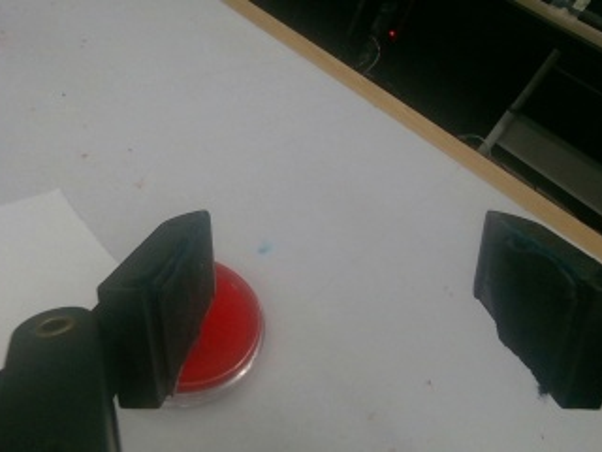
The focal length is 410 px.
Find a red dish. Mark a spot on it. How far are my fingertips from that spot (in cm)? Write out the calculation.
Where the fingertips would meet: pixel (345, 257), depth ≈ 11.2 cm
Red dish: pixel (217, 330), depth ≈ 20.4 cm
Ahead = object depth - fingertip depth = 20.4 - 11.2 = 9.2 cm
Right of the fingertips ≈ -5.7 cm
Down from the fingertips ≈ 4.3 cm
Straight-line distance = √(ahead² + right² + down²) = √(9.2² + (-5.7)² + 4.3²) = 11.6 cm
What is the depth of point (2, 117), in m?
0.278
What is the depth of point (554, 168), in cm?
150.3
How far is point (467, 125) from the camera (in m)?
1.686
